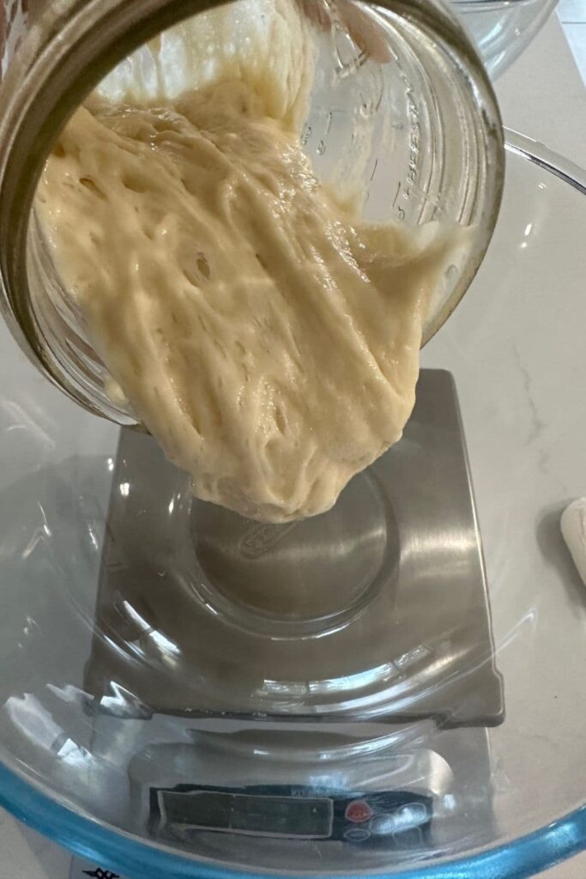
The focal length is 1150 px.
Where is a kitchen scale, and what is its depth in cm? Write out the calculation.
Location: (298, 658)
Edges: (129, 827), (470, 493)
Span in the image = √((470 - 129)² + (827 - 493)²) = 477 px
Physical span ≈ 20.6 cm
Depth = focal length × physical span / span in the image = 1150 × 20.6 / 477 = 49.7 cm
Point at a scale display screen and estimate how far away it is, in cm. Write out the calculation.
Location: (249, 813)
Edges: (159, 806), (333, 818)
Span in the image = √((333 - 159)² + (818 - 806)²) = 174 px
Physical span ≈ 6.3 cm
Depth = focal length × physical span / span in the image = 1150 × 6.3 / 174 = 41.6 cm
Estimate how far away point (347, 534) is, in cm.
55.9
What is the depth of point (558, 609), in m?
0.495
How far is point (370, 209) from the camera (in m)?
0.482
